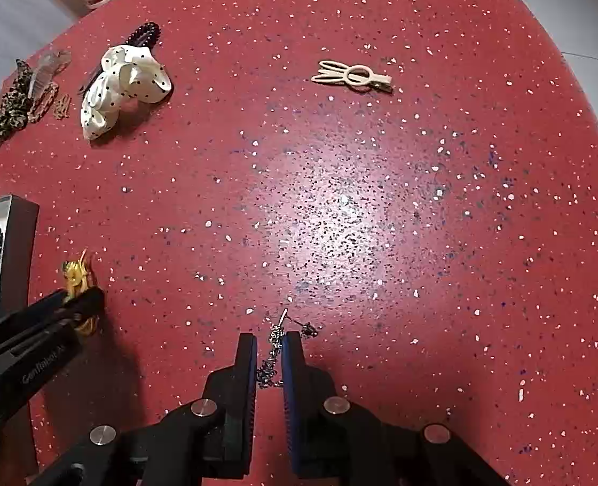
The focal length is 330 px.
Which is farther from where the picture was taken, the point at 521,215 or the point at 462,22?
the point at 462,22

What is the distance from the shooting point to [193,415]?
70 mm

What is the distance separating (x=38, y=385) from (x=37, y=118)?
1.127 feet

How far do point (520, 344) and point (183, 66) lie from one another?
31.9 cm

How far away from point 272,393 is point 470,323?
118mm

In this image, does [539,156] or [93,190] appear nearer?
[539,156]

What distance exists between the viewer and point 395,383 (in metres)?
0.160

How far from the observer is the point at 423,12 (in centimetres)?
20.6

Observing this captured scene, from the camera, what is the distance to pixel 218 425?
0.071 meters

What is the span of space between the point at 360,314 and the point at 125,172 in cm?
20.2

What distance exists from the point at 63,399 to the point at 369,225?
27.6cm

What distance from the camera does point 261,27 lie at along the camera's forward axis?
0.234 metres

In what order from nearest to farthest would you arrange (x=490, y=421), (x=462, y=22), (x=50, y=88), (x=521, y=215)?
1. (x=490, y=421)
2. (x=521, y=215)
3. (x=462, y=22)
4. (x=50, y=88)

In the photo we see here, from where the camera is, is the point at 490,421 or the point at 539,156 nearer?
the point at 490,421

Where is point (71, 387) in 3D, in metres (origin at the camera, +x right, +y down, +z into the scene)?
(-0.183, 0.117, 0.201)

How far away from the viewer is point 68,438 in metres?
0.192

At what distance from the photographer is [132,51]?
0.668ft

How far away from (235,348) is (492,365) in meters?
0.149

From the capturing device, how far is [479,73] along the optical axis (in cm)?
18.7

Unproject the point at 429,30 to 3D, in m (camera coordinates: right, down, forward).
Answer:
(0.105, -0.164, 0.202)

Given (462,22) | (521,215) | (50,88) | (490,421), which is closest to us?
(490,421)

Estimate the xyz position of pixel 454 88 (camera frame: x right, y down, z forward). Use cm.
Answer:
(10.8, -10.5, 18.8)

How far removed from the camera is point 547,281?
152mm
